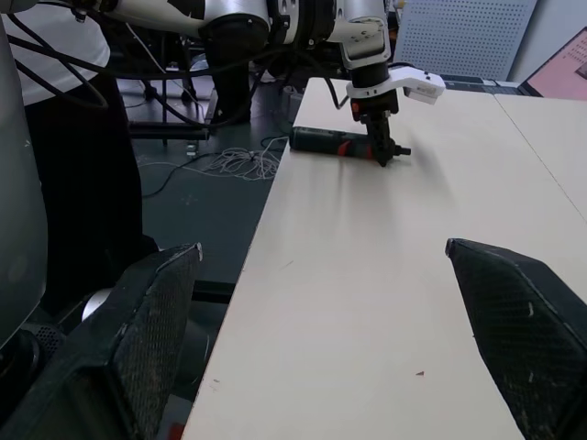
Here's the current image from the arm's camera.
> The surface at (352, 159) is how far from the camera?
50.6cm or so.
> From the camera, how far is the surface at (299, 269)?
Depth: 34.5cm.
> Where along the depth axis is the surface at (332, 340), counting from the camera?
I'd say 28.8cm.
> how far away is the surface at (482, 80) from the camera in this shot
Approximately 100.6cm.
